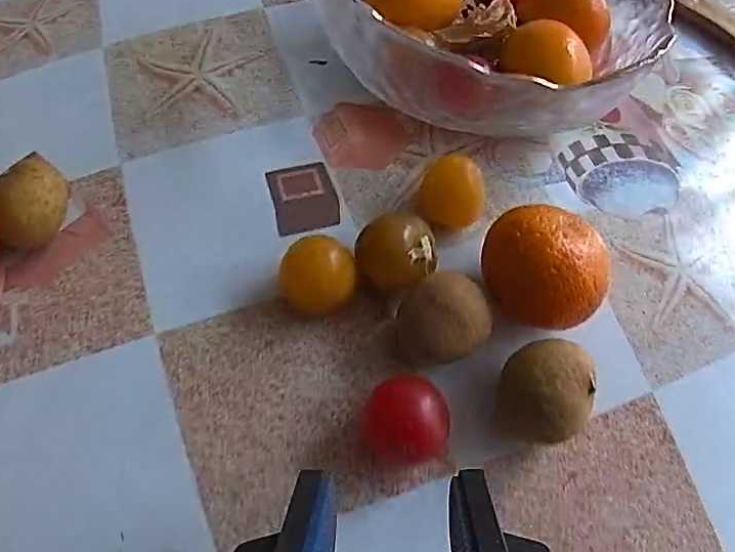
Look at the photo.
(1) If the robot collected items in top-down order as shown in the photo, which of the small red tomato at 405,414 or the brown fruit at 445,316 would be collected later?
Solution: The small red tomato.
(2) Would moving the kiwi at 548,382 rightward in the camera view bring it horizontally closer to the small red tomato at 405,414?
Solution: No.
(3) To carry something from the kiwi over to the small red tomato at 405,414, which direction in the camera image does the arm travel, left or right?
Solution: Left.
